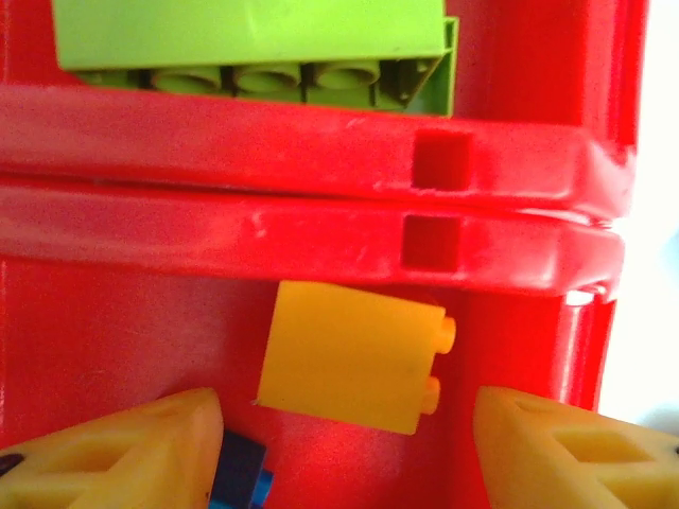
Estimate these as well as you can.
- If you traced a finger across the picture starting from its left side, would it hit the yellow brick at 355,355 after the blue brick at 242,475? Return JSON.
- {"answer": "yes"}
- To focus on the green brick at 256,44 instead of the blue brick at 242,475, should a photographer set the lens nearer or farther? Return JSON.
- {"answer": "nearer"}
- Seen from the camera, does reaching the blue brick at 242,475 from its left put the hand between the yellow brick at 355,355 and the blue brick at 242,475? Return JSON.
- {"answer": "no"}
